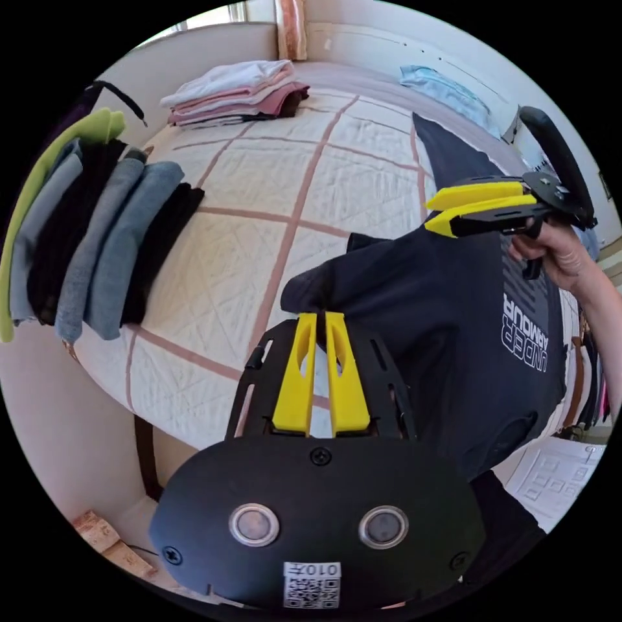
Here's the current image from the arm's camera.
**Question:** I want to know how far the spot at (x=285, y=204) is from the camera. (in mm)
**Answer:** It's about 225 mm away.

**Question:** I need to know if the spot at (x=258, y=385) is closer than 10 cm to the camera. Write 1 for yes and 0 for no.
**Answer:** 1

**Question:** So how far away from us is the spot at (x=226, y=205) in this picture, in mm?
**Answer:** Around 224 mm.

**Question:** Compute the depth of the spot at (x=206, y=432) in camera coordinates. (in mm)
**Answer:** Somewhere near 172 mm.

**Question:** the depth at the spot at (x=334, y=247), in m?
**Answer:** That's 0.214 m.

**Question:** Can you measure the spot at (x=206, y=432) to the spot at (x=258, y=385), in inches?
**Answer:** Close to 7.1 in.

